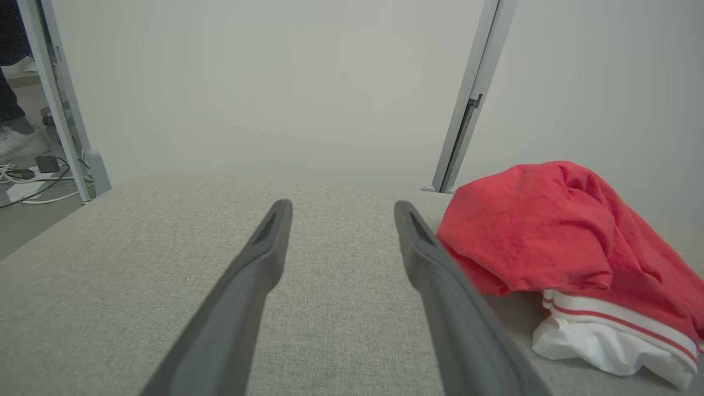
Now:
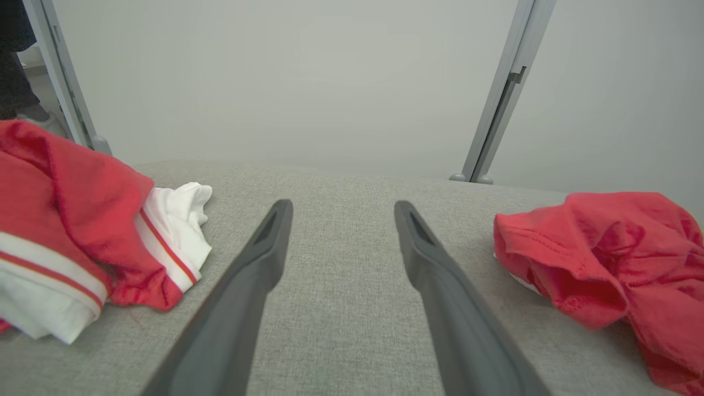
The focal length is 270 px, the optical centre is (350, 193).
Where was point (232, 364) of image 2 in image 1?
on the gripper
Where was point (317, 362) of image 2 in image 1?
[308, 316]
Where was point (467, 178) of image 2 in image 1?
[437, 189]
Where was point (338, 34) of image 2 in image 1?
[322, 64]
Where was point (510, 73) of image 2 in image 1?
[470, 99]
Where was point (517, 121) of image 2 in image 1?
[477, 140]
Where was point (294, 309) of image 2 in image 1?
[290, 283]
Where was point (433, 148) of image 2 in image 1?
[405, 163]
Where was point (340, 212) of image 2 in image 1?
[324, 214]
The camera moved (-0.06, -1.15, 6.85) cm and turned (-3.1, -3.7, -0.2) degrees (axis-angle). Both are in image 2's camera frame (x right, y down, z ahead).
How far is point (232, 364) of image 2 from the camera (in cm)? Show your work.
Same point in image 1: it moves with the camera, so can't triangulate
Depth by eye: about 5.7 cm
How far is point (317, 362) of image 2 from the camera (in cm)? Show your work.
Same point in image 1: (308, 316)
Lens distortion: small
Corrected for the turn = (308, 316) rotated by (3.1, 3.7, 0.2) degrees = (326, 298)
Disparity in y = 298 - 362 = -64 px
Pixels from centre = 298 - 193 = 105 px
Depth = (focal length * move down - pixels from centre * move ahead) / disparity = (270 * (-1.15) - 105 * 6.85) / (-64) = (-310.5 - 719.25) / (-64) = -1029.75 / (-64) = 16.1 cm
